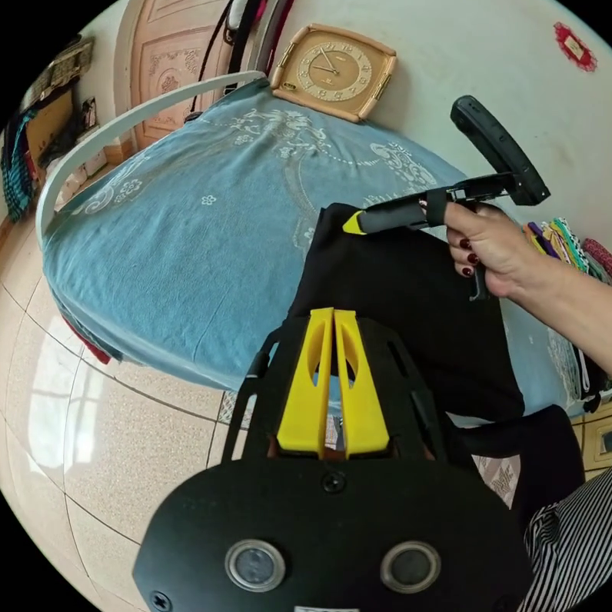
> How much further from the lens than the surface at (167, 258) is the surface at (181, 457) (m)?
0.431
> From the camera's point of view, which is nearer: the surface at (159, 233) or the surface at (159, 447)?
surface at (159, 233)
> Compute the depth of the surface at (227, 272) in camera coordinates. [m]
0.340
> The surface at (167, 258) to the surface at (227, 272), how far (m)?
0.109
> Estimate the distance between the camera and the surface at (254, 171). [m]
0.474
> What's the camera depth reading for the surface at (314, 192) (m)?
0.489
